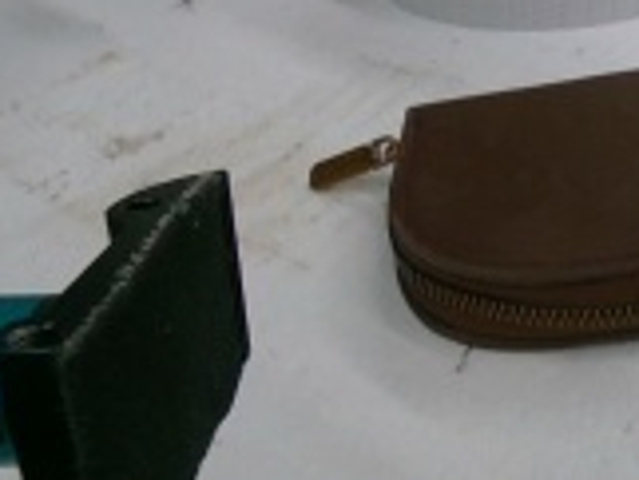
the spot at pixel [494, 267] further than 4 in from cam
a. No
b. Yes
b.

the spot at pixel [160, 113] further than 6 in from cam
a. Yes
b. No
a.

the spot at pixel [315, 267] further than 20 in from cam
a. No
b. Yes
a.

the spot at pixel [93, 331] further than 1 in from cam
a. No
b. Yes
b.

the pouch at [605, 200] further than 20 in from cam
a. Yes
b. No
b.

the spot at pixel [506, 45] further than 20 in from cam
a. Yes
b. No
b.

